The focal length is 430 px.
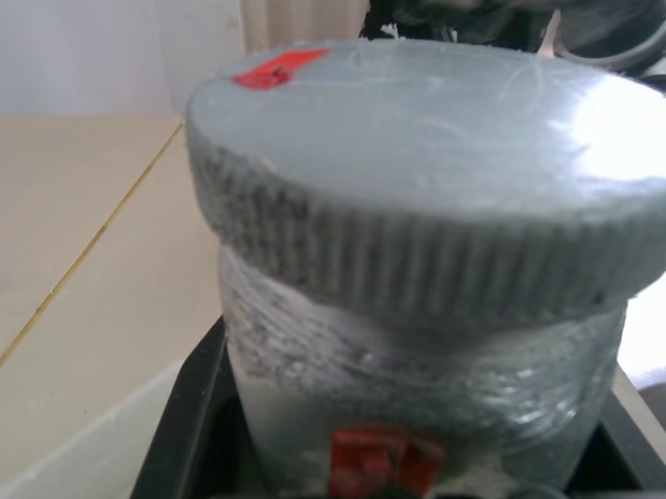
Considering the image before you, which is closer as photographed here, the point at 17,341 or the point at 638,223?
the point at 638,223

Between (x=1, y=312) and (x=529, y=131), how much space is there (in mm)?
376

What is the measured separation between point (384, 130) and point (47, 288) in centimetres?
36.1

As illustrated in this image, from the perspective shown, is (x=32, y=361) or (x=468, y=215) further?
(x=32, y=361)

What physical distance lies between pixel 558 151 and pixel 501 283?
1.9 centimetres

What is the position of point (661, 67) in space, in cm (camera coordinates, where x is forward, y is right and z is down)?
(27.8, 21.7, -12.1)

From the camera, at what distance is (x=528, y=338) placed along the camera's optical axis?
0.052 metres

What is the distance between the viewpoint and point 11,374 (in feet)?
0.863

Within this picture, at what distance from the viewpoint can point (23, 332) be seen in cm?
29.2

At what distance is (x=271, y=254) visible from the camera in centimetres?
5.1

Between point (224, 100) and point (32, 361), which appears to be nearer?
point (224, 100)

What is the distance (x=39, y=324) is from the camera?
29.8cm

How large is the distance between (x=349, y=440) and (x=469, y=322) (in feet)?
0.080

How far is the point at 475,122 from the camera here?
57 mm

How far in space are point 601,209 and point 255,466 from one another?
0.058 m

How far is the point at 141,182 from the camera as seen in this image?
1.523 ft

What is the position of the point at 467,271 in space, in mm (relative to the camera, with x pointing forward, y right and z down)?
(46, 14, 2)

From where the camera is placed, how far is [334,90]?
0.063 m

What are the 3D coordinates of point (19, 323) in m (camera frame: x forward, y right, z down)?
(0.299, -0.226, 0.053)

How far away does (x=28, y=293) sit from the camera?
32.3 centimetres
